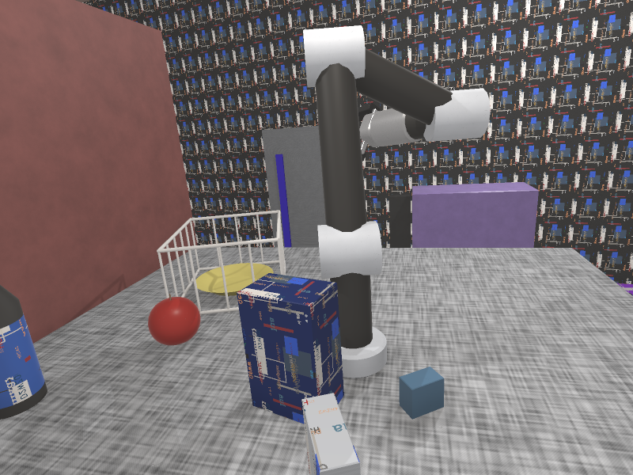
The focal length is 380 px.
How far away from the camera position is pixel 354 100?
0.494 m

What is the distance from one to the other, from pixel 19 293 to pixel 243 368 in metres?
0.412

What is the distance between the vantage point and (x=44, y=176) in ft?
2.233

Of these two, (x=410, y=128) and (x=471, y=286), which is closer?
(x=410, y=128)

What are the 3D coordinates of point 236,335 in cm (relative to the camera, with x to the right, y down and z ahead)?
(-13.2, 16.2, 63.4)

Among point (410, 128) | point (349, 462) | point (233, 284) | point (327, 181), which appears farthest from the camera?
point (233, 284)

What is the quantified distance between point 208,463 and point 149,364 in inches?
9.08

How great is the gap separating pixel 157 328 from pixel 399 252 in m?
0.605

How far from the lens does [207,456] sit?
0.400m

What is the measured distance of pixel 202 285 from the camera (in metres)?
0.815

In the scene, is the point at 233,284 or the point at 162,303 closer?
the point at 162,303

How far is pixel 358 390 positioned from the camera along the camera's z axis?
48.0 centimetres

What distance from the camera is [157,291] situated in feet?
2.758

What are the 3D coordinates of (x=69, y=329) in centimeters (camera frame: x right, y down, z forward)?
(-45.2, 16.9, 69.8)

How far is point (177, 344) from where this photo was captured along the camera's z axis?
1.986 ft

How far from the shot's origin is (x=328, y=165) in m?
0.484

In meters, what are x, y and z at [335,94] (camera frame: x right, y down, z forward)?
(0.024, -0.181, 0.483)

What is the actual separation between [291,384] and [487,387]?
9.53 inches

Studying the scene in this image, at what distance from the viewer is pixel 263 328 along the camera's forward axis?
16.58 inches

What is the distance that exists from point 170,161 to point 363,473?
91.3cm

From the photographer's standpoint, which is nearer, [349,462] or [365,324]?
[349,462]

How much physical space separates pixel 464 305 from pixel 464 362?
17.4 cm

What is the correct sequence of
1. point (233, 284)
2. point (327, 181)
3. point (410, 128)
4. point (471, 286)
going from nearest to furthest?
1. point (327, 181)
2. point (410, 128)
3. point (471, 286)
4. point (233, 284)
